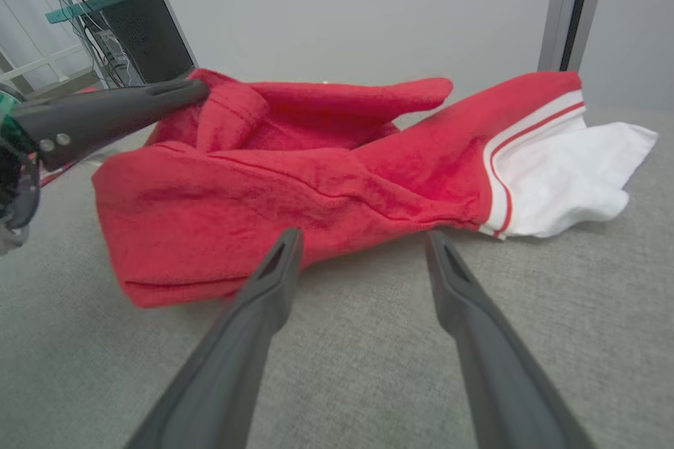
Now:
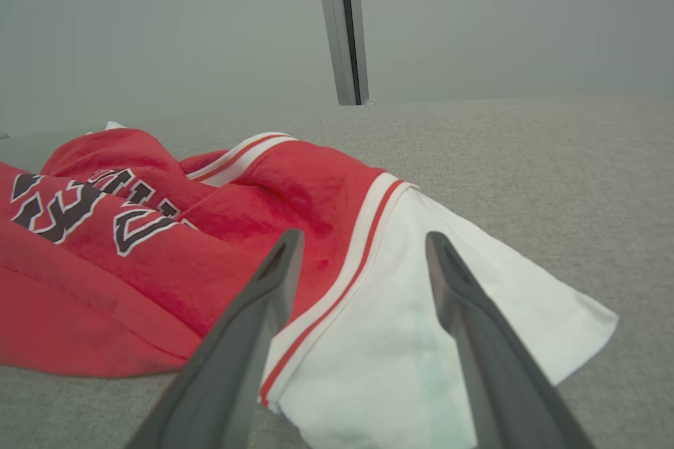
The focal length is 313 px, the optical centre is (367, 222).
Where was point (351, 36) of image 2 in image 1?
[576, 20]
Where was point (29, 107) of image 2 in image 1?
[233, 59]
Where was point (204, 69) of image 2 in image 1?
[396, 41]
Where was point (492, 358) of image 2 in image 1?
on the gripper
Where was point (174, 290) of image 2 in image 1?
hidden
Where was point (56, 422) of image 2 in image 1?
[320, 426]
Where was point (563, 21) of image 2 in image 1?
out of view
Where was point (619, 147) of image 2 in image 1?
out of view
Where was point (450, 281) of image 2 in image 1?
on the gripper
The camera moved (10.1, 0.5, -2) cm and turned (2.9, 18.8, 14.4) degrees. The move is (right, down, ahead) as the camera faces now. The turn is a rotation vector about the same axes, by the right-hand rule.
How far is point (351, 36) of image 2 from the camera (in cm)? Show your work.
Match in image 1: (576, 20)
Lens distortion: too large to triangulate
Estimated depth ≈ 57.6 cm
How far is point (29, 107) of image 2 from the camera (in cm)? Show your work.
Match in image 1: (233, 59)
Lens distortion: too large to triangulate
Estimated depth ≈ 73.6 cm
